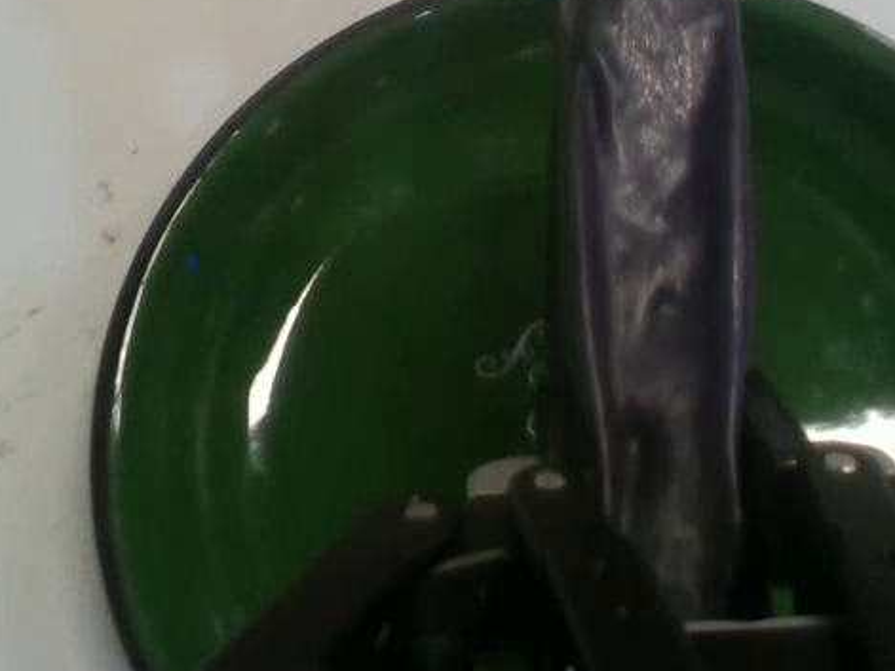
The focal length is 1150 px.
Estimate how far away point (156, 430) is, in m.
0.260
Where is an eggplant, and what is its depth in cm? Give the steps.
Location: (647, 263)
Endpoints: (561, 272), (751, 273)
Size in the image = √((751 − 561)² + (273 − 272)²) = 190 px
Actual size ≈ 2.9 cm
Depth = focal length × actual size ÷ size in the image = 1150 × 2.9 ÷ 190 = 17.6 cm
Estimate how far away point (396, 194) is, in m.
0.299
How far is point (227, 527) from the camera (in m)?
0.265
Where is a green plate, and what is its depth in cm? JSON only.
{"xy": [310, 360], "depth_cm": 28.5}
